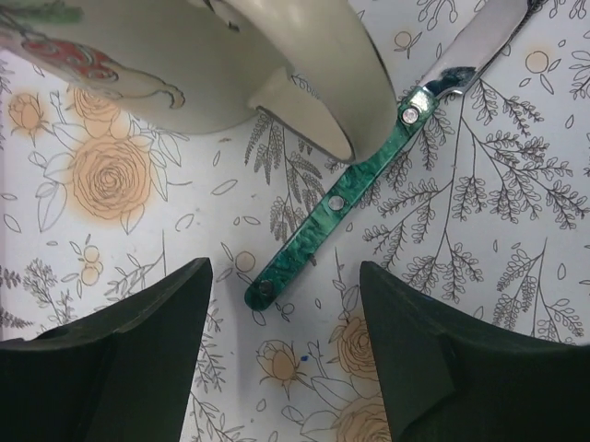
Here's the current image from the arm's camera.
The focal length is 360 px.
**Question:** The spot at pixel <454, 215> — depth? No need to be exact.
**Answer:** Around 15 centimeters.

**Question:** Depth reading at the spot at pixel <184, 105>? No need to be exact.
**Answer:** Around 13 centimeters.

**Question:** Compute the depth of the spot at pixel <364, 234> in camera coordinates. No need to be exact.
**Answer:** Around 16 centimeters.

**Question:** Please report the distance between the lens and the spot at pixel <76, 334>. No need to be exact.
**Answer:** Around 7 centimeters.

**Question:** Give me the range from the camera to the spot at pixel <380, 124>. No need to be exact.
**Answer:** Around 8 centimeters.

**Question:** How far off is the spot at pixel <582, 180> from whoever took this picture? No need to be exact.
**Answer:** Around 14 centimeters.

**Question:** Find the real distance, not the image one, between the spot at pixel <582, 180> and the spot at pixel <241, 353>. No need to be exact.
**Answer:** Around 16 centimeters.

**Question:** What's the depth to the spot at pixel <241, 353>? No need to be exact.
**Answer:** Around 16 centimeters.

